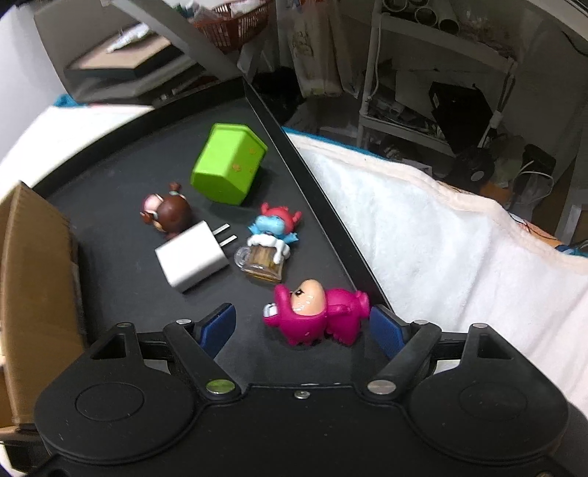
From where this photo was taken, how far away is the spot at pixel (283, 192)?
The depth is 21.9 cm.

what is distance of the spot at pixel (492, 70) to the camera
Its depth is about 39.4 cm.

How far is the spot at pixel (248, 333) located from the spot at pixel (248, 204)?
Straight line: 10.1 cm.

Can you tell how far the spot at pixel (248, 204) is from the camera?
Its depth is about 21.5 cm.

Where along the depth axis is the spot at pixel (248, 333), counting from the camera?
It's roughly 16.9 cm from the lens.

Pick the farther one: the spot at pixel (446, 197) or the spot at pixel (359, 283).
That's the spot at pixel (446, 197).

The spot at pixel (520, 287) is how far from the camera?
That's 16.9 cm.

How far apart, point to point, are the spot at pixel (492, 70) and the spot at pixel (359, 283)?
I'd say 58.6 cm.

